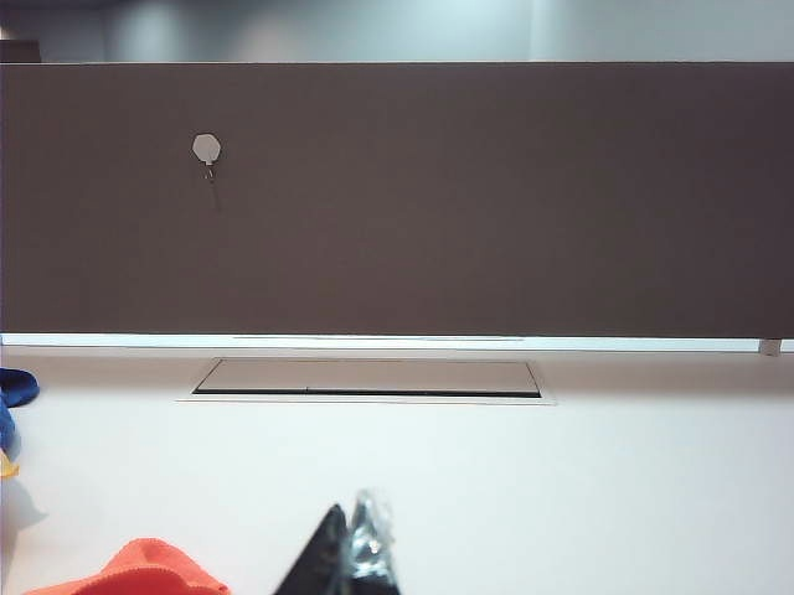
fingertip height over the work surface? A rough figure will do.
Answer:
0.21 m
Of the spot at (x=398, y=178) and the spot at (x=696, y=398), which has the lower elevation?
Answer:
The spot at (x=696, y=398)
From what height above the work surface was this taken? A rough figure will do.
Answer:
0.27 m
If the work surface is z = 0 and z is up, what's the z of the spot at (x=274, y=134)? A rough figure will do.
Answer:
0.26 m
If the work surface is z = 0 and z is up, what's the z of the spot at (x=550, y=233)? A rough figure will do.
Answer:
0.15 m
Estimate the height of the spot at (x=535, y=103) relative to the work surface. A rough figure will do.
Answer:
0.30 m
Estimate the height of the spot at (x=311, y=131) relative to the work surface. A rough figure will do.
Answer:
0.27 m
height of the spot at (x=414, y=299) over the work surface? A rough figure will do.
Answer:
0.07 m
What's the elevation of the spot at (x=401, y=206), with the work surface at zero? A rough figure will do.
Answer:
0.18 m
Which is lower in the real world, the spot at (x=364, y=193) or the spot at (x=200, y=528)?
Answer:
The spot at (x=200, y=528)
